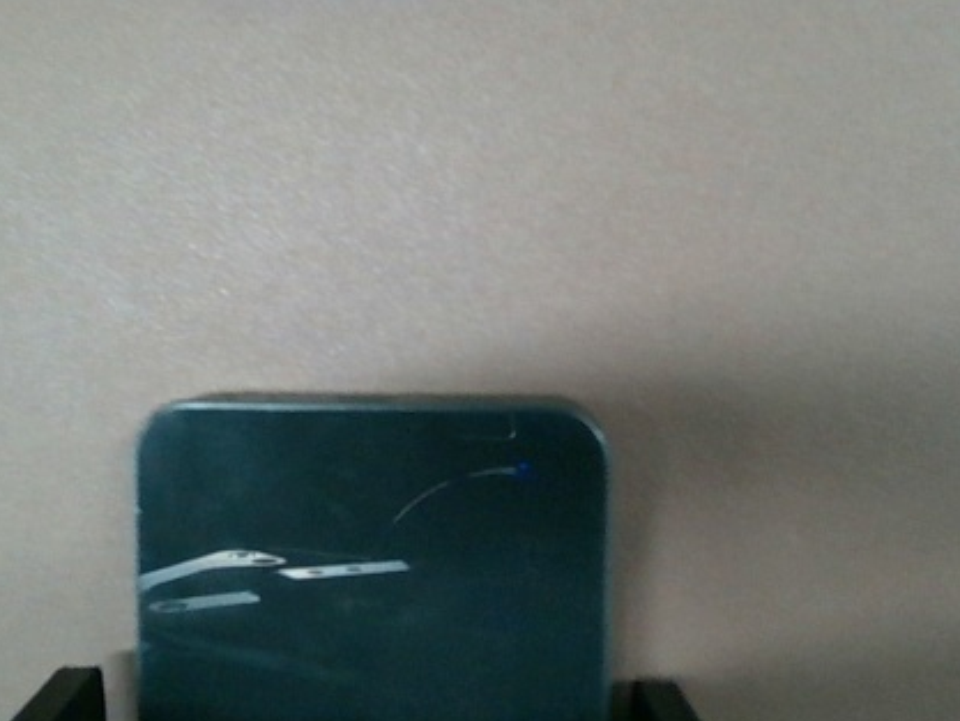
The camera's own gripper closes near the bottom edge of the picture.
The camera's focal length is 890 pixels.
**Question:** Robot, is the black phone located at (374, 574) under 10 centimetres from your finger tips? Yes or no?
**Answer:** yes

